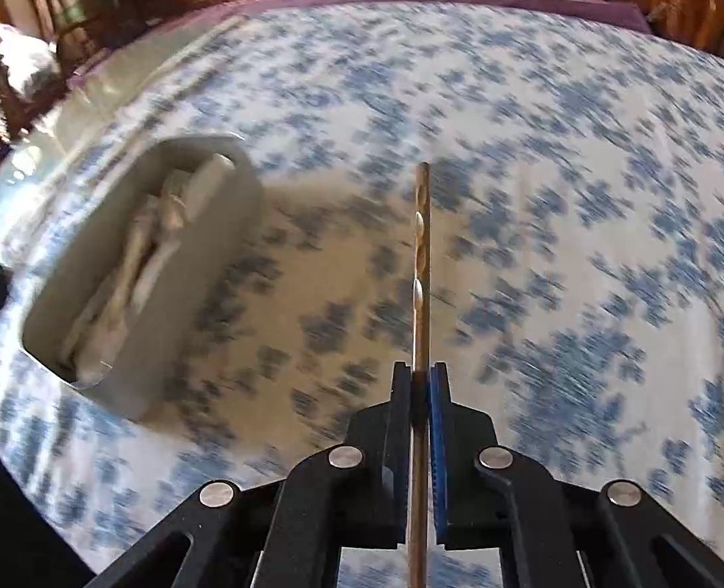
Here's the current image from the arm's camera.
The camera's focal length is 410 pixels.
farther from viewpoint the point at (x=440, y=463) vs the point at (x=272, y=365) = point at (x=272, y=365)
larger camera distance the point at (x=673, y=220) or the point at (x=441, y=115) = point at (x=441, y=115)
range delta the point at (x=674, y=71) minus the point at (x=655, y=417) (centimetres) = 19
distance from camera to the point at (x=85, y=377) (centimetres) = 25
